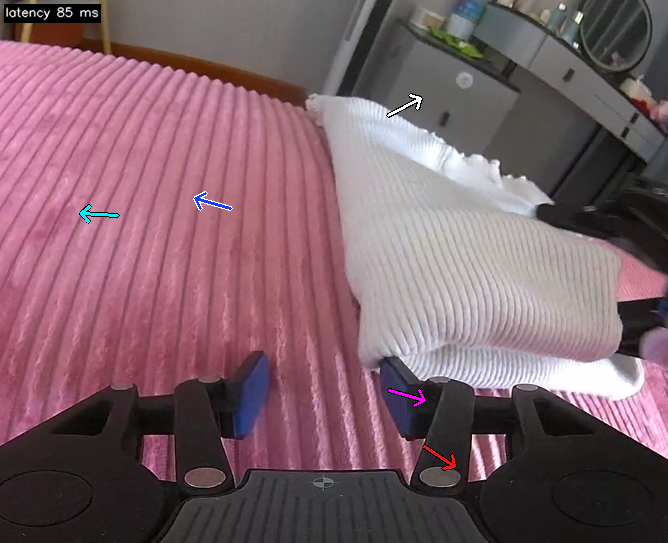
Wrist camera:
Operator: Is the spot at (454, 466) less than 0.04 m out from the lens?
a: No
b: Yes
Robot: a
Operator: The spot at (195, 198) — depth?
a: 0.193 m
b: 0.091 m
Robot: a
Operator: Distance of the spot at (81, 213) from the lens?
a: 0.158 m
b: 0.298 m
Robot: a
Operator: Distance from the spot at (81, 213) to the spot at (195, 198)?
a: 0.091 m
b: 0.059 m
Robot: b
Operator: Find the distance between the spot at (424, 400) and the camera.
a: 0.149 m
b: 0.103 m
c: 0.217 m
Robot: b
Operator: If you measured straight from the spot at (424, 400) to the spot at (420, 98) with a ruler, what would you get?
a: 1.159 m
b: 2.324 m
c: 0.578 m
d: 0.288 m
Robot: a
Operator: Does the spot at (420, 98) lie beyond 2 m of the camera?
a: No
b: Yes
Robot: a
